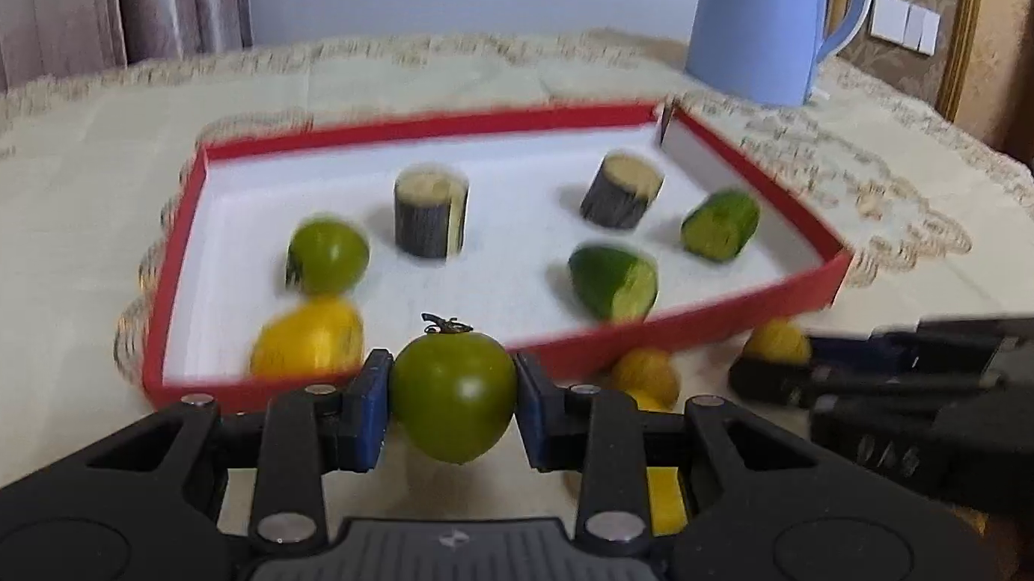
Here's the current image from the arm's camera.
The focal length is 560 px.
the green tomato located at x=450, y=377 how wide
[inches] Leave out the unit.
1.3

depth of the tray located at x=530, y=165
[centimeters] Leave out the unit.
35.1

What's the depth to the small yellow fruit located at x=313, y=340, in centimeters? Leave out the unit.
17.8

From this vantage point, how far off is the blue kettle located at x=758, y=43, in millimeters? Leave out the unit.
500

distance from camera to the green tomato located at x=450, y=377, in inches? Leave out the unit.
5.1

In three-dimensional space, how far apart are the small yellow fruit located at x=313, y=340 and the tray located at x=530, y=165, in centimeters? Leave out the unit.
21.2

